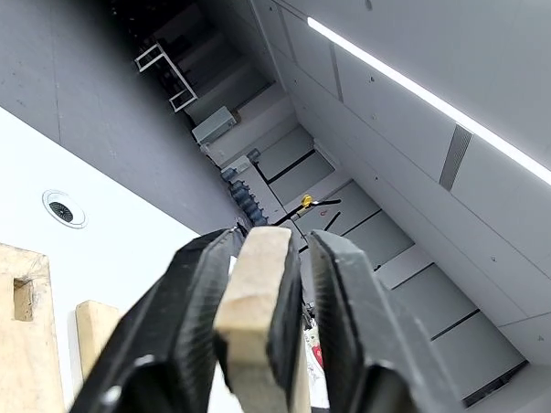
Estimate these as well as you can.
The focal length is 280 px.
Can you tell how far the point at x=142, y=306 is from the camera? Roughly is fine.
about 0.06m
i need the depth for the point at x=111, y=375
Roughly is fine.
about 0.05m
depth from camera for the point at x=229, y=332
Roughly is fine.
about 0.06m
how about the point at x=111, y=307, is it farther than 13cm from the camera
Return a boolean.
true
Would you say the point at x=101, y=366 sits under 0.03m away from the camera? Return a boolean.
false
